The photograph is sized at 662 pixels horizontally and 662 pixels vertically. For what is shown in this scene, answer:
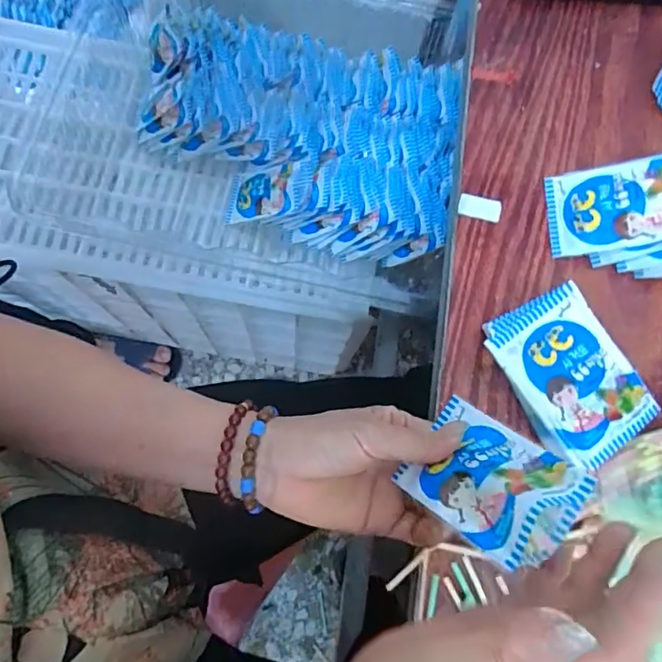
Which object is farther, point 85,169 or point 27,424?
point 85,169

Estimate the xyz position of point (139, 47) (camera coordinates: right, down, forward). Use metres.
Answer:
(-0.253, -0.374, 0.701)

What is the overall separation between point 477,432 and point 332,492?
9.3 cm

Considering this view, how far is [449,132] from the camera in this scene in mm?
586

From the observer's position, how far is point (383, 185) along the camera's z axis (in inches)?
22.65

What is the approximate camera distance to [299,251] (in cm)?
62.1

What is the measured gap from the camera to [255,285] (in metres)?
0.626

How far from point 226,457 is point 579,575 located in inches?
7.64

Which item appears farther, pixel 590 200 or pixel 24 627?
pixel 590 200

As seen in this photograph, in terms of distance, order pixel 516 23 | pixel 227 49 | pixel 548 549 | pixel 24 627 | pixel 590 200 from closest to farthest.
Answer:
pixel 548 549, pixel 24 627, pixel 590 200, pixel 516 23, pixel 227 49

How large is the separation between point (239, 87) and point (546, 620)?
59.3cm

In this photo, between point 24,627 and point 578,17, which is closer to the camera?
point 24,627

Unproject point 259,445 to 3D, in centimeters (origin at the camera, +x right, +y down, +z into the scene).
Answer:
(-4.3, 6.7, 32.0)

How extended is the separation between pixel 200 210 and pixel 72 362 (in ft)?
1.118

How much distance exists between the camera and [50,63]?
668 millimetres

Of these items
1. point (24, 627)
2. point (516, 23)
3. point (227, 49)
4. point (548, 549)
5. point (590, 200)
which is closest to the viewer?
point (548, 549)

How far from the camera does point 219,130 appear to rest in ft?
2.022

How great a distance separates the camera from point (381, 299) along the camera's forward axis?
609mm

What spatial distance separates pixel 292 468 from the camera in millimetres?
321

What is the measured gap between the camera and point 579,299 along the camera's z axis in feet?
1.249

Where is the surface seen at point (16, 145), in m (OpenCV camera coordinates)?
(-0.384, -0.227, 0.649)

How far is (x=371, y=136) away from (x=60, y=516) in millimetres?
473

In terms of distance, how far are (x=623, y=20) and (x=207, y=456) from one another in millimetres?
492
